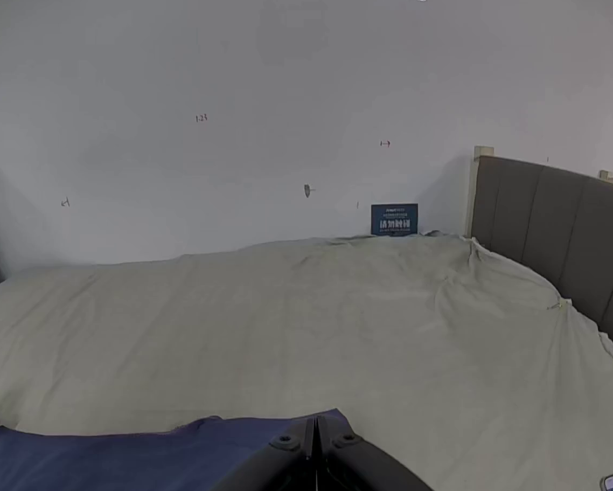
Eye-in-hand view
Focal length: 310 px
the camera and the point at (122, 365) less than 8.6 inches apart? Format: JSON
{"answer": false}
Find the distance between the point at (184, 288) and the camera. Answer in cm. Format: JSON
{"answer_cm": 75.5}
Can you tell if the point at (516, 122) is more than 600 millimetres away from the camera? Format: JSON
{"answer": true}
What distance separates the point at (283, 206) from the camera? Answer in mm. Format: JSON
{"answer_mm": 1059}
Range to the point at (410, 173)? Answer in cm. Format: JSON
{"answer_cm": 103.4}
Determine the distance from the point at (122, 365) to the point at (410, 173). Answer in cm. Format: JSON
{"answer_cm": 102.0}
